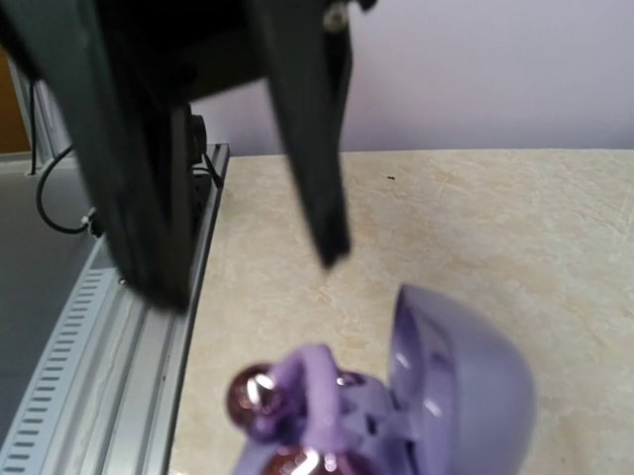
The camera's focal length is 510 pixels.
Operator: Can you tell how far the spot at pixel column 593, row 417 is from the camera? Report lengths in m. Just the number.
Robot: 0.345
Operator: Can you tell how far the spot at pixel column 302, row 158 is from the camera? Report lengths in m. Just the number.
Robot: 0.070
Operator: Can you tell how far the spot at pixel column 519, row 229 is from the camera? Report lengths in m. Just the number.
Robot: 0.563
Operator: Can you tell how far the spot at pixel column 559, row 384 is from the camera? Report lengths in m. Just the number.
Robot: 0.374
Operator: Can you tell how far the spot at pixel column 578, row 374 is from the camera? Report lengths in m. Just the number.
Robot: 0.381
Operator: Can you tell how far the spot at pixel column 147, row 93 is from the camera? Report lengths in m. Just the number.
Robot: 0.109
